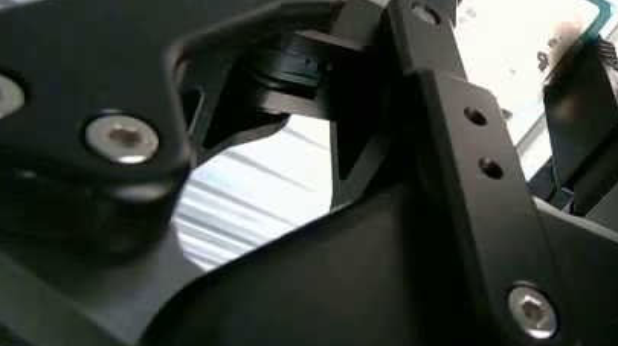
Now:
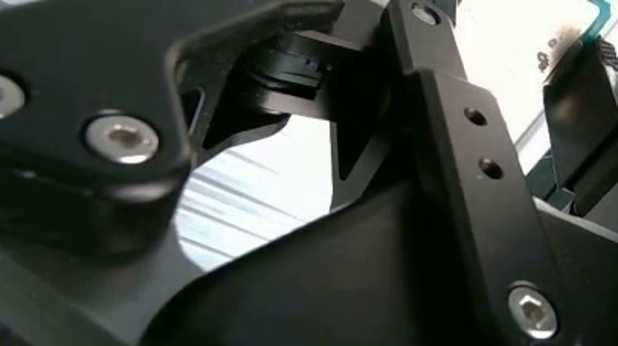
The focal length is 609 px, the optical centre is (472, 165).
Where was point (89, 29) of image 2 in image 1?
on the gripper
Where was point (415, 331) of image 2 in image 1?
on the gripper
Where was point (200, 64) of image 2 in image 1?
on the gripper
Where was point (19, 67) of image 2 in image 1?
on the gripper
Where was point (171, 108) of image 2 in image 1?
on the gripper
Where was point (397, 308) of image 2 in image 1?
on the gripper
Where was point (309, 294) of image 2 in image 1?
on the gripper
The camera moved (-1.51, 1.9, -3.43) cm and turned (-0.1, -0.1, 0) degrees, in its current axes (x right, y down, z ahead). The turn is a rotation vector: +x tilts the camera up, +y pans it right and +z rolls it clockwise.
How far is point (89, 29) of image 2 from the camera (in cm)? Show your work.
Match in image 1: it moves with the camera, so can't triangulate
Depth by eye ≈ 7.3 cm
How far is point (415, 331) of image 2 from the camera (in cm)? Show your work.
Match in image 1: it moves with the camera, so can't triangulate
Depth by eye ≈ 6.8 cm
